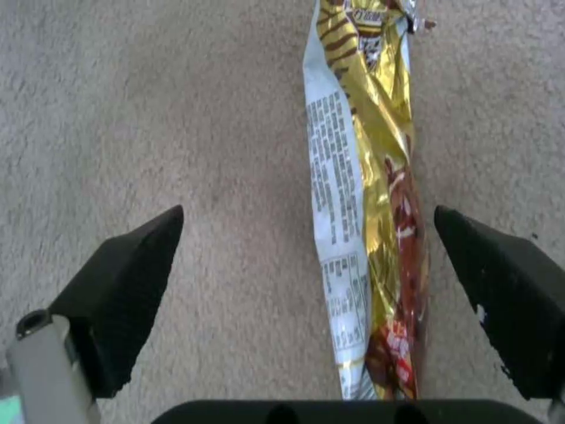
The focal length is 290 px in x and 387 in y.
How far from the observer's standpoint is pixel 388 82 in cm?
12.6

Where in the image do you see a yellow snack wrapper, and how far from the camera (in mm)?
(368, 194), 136 mm

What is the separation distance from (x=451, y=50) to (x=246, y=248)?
0.471 ft

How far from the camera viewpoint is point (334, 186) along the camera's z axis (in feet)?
0.477

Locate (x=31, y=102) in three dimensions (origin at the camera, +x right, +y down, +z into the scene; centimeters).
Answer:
(-18.6, -6.0, 21.2)

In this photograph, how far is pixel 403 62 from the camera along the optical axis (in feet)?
0.411

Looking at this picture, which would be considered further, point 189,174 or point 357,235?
point 189,174

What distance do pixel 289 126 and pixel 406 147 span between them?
0.076 meters

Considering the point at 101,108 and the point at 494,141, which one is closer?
the point at 494,141

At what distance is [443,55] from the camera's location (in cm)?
15.9

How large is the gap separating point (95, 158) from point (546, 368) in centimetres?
24.1

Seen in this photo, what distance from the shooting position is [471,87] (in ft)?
0.509

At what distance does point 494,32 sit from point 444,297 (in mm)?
110

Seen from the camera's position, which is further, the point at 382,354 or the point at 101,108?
the point at 101,108

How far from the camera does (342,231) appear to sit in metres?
0.143

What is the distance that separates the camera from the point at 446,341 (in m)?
0.150

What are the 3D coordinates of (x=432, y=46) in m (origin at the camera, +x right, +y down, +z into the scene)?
(0.083, -0.069, 0.160)

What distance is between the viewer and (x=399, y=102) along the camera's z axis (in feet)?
0.407
